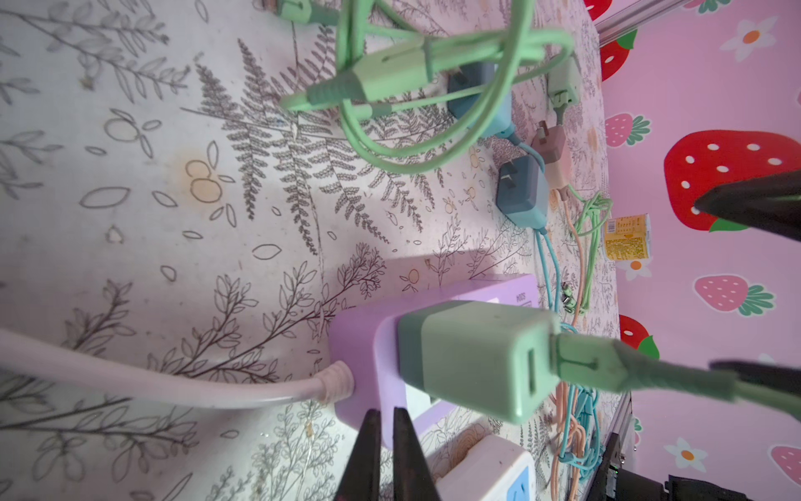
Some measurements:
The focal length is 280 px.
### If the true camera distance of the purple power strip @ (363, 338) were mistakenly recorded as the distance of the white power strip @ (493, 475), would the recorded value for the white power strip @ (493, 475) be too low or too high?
too low

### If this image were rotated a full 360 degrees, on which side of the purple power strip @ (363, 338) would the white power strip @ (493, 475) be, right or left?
right

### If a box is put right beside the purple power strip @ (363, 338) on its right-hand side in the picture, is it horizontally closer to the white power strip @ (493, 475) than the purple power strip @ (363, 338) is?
yes

